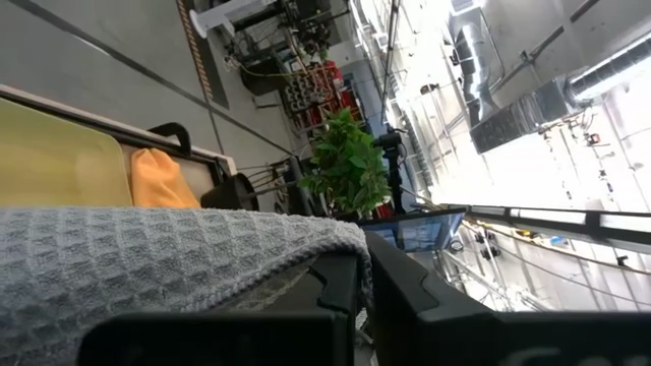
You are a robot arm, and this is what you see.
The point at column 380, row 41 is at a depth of 4.03 m.
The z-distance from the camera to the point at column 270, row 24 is 3.40 m.
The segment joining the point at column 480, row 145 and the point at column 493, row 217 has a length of 0.71 m.
